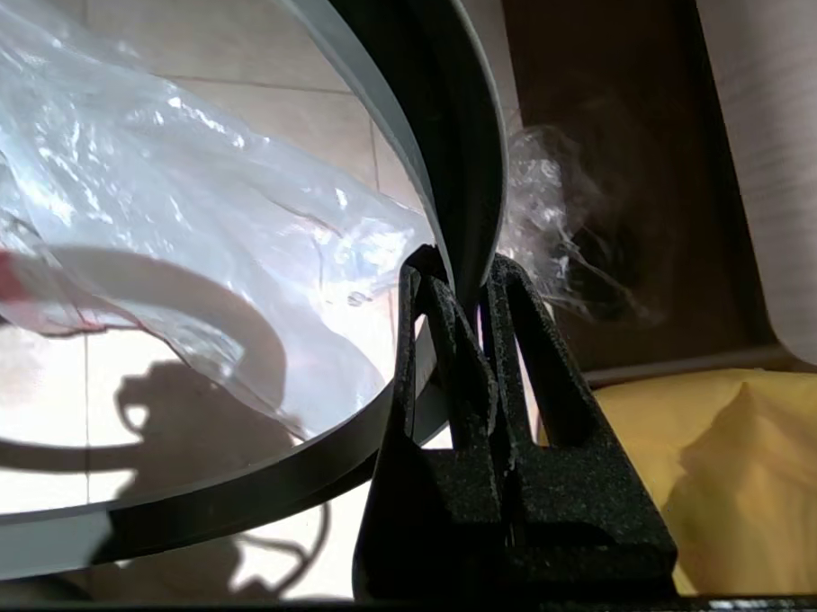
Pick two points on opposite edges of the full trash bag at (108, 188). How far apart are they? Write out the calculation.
True span ≈ 21.1 cm
Opposite edges: (25, 329), (170, 83)
Apparent span = √((170 − 25)² + (329 − 83)²) = 286 px
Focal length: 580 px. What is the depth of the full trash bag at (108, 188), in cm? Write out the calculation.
Distance from the camera = focal length × true span / apparent span = 580 × 21.1 / 286 = 42.8 cm
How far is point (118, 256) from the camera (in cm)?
37.1
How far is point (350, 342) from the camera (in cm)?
56.2
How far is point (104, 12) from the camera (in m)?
0.63
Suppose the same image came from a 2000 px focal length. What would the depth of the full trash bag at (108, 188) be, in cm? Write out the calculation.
Distance from the camera = focal length × true span / apparent span = 2000 × 21.1 / 286 = 147.6 cm
